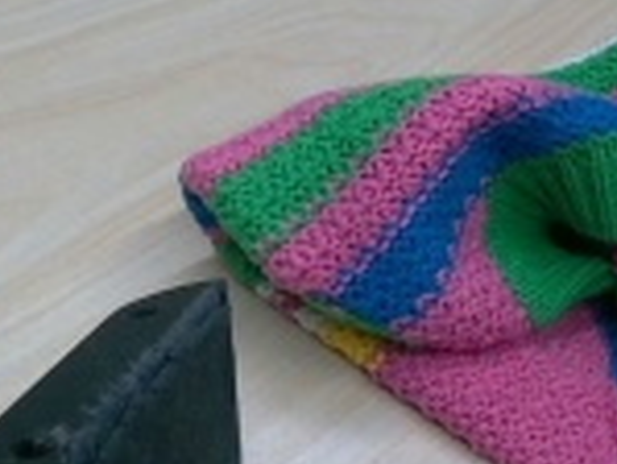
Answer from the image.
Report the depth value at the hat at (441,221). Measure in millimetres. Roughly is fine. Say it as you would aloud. One hundred eighty-five millimetres
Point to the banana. Banana not visible
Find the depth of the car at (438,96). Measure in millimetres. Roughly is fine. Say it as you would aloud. Not visible
